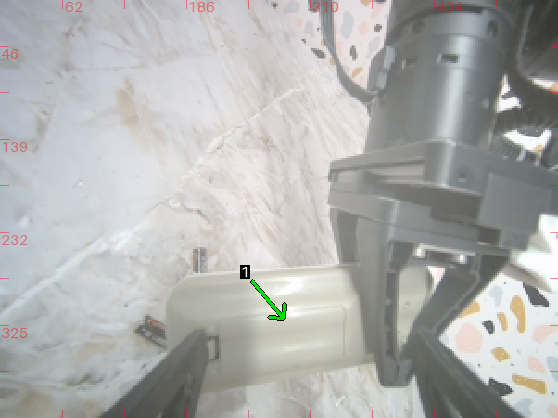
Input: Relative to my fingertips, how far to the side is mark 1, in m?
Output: Roughly 0.011 m to the left for mark 1.
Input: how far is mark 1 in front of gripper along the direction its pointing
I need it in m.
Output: Approximately 0.009 m.
